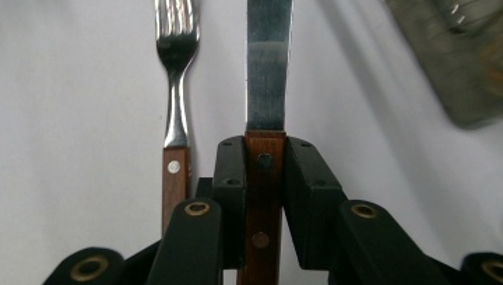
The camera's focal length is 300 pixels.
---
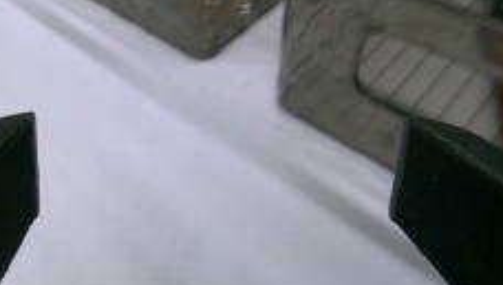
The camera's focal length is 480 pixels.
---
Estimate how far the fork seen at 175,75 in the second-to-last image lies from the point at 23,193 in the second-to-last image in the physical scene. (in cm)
10.1cm
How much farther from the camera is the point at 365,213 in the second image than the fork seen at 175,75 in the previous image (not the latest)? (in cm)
2.6cm
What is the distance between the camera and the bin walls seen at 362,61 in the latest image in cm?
17.3cm
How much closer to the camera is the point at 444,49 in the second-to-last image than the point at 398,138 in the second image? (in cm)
4.9cm
